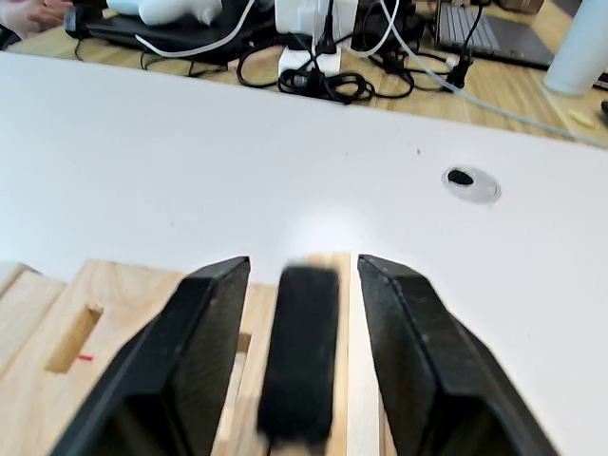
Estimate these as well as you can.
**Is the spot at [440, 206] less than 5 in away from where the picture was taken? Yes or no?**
no

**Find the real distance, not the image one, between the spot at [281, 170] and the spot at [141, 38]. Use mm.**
402

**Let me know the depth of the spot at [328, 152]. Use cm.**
32.4

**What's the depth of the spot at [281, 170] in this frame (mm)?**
298

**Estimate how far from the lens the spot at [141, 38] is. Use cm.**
47.5

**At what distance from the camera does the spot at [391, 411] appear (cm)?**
7.0

